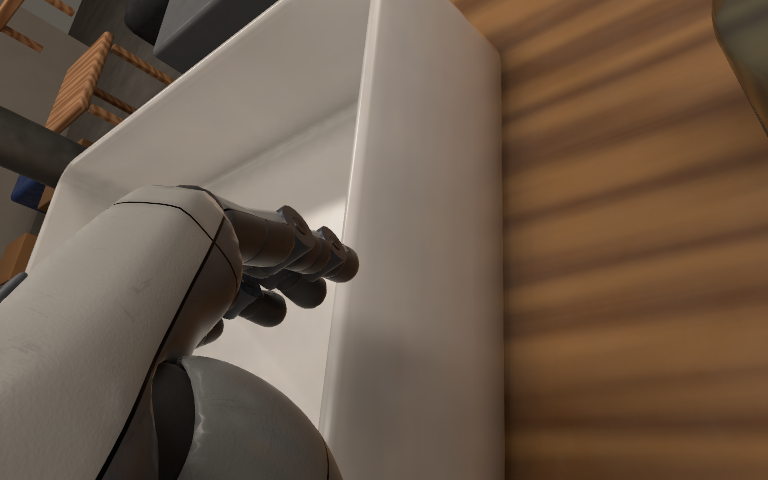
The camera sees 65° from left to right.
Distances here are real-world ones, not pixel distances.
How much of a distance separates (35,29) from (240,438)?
19.562 feet

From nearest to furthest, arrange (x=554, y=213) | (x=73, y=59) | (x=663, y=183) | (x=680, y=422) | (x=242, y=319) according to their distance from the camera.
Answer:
1. (x=680, y=422)
2. (x=663, y=183)
3. (x=554, y=213)
4. (x=242, y=319)
5. (x=73, y=59)

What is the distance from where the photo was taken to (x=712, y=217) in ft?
1.119

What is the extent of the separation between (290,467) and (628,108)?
0.378 metres

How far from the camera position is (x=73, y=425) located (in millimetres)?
75

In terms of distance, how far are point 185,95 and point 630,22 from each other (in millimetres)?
415

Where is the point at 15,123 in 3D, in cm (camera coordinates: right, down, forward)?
(-78.7, -24.9, 128.6)

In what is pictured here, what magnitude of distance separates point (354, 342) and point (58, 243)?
58.5 centimetres

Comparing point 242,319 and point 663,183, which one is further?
point 242,319

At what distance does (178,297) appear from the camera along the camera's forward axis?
0.106m

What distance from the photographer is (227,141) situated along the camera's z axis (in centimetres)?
67.4

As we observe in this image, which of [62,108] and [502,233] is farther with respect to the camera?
[62,108]

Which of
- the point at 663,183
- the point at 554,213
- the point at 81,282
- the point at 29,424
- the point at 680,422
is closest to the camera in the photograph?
the point at 29,424

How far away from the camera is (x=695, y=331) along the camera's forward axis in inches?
12.76

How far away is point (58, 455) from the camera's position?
7.1 centimetres

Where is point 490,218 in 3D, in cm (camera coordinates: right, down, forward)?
(7.5, -1.5, 42.5)

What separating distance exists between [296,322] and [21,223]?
483.4 centimetres

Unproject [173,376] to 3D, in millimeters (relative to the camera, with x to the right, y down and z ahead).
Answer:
(-34, 22, 96)

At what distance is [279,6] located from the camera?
0.496 metres

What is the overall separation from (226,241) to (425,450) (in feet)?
0.724

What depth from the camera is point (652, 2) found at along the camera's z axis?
16.81 inches

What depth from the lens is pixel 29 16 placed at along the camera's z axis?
4994 millimetres

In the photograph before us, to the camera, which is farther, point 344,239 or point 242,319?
point 242,319
